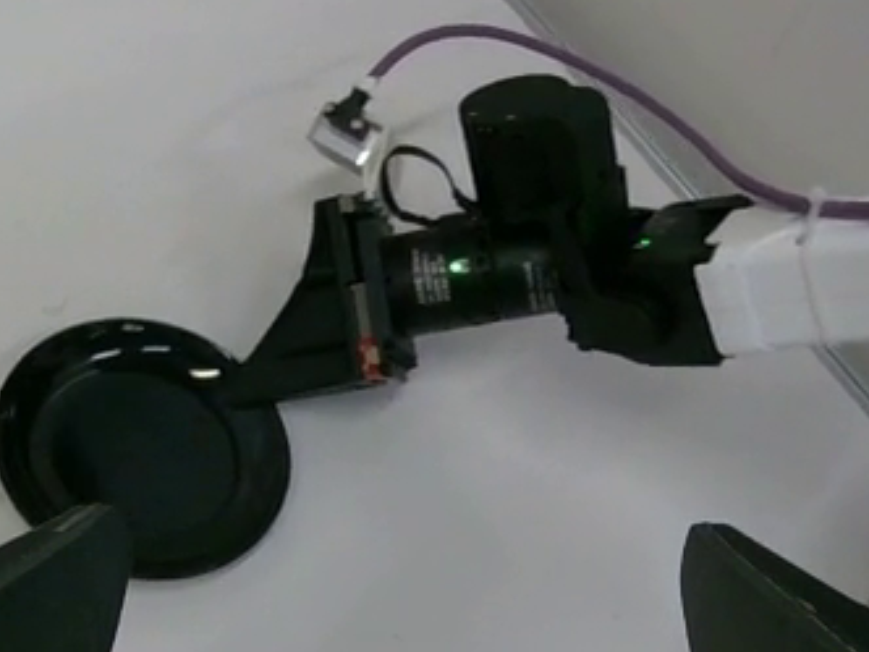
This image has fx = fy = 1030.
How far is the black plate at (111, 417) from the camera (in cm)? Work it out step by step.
Physical size ≈ 15.1 cm
Edges: (7, 377), (278, 509)
Size in pixels = √((278 - 7)² + (509 - 377)²) = 301 px
Distance = focal length · physical size / size in pixels = 1030 · 15.1 / 301 = 51.7 cm
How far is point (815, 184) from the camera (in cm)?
79.7
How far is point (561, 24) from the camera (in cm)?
87.5
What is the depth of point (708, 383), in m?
0.73
